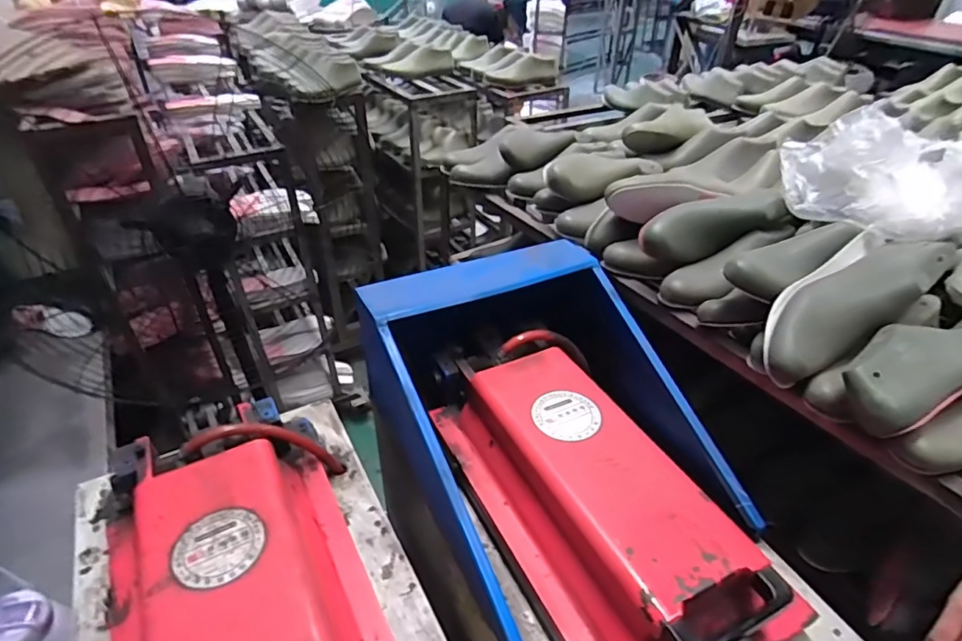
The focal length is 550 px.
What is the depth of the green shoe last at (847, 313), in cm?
70.8
